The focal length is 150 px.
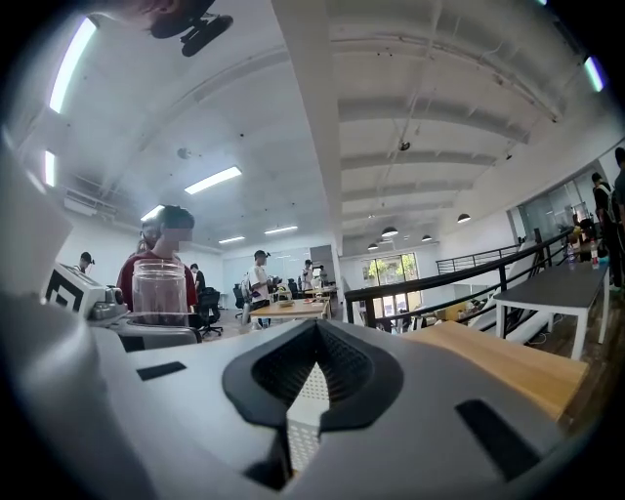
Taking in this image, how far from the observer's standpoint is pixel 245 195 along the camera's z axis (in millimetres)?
3940

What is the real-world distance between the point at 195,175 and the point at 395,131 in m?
4.485

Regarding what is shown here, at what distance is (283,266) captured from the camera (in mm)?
5687

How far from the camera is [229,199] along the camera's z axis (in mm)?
3939

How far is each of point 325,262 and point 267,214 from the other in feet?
9.413

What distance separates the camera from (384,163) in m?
3.132

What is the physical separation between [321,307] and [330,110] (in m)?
1.914

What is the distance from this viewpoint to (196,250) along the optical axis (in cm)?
494.5

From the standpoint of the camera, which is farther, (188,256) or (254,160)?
(188,256)

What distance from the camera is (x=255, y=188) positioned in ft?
12.260

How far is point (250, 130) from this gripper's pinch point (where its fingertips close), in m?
3.095

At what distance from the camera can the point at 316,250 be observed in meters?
5.820

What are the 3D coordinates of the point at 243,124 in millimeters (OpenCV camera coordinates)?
(-1231, -2090, 1911)

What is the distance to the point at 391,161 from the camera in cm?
310.5

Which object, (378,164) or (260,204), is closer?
(378,164)

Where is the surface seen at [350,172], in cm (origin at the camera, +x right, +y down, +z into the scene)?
(88.2, -201.3, 361.4)

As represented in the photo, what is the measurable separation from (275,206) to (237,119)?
3.087 m

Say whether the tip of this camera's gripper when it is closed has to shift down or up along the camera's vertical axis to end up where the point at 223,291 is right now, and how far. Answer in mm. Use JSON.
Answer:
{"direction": "down", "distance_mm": 1854}

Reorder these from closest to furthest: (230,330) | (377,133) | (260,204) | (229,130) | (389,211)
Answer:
(229,130) < (377,133) < (230,330) < (260,204) < (389,211)

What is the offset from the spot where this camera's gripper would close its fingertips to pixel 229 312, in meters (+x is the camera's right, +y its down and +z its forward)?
(-3.416, 2.473, 4.911)

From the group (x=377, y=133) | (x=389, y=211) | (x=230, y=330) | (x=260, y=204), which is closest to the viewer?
(x=377, y=133)

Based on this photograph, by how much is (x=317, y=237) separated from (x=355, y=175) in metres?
2.779

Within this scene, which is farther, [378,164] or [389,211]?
[389,211]

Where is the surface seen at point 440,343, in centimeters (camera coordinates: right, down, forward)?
(58.4, 44.7, 50.1)

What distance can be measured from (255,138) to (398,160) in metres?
3.261

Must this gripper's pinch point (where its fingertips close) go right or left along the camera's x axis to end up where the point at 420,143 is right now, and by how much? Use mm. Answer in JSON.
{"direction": "right", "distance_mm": 2402}

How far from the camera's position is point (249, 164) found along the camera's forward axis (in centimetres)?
285.5
